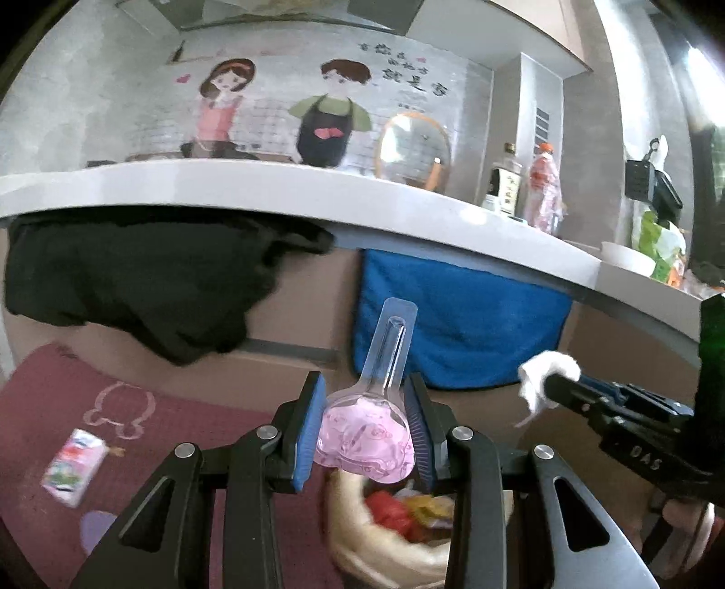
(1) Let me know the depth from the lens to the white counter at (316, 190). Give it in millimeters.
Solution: Around 261 millimeters
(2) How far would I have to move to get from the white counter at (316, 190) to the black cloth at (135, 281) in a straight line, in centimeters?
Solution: Around 23.6 centimeters
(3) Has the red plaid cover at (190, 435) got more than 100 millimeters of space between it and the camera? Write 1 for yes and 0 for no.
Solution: 1
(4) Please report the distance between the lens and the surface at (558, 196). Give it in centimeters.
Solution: Around 53.5 centimeters
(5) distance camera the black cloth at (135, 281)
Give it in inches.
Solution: Around 9.6 inches
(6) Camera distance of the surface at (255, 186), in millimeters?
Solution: Around 251 millimeters
